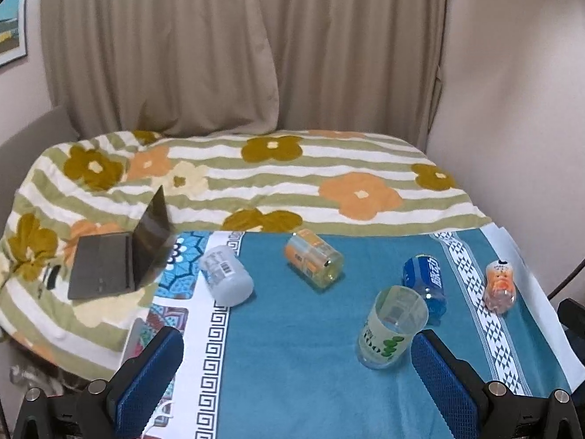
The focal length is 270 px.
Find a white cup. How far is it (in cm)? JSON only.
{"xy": [227, 274], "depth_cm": 35.3}
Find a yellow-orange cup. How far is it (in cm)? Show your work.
Pixel: (314, 258)
Edge pixels: (300, 274), (326, 242)
Span in pixels = √((326 - 300)² + (274 - 242)²) = 41 px
Actual span ≈ 6.2 cm
Distance from the camera = focal length × actual span / span in pixels = 270 × 6.2 / 41 = 40.8 cm
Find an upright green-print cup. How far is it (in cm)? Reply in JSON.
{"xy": [391, 327], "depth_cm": 26.7}
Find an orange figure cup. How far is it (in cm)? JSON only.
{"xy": [501, 287], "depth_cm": 35.4}
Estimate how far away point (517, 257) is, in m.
0.416
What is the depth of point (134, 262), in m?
0.697
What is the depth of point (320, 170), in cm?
100.3
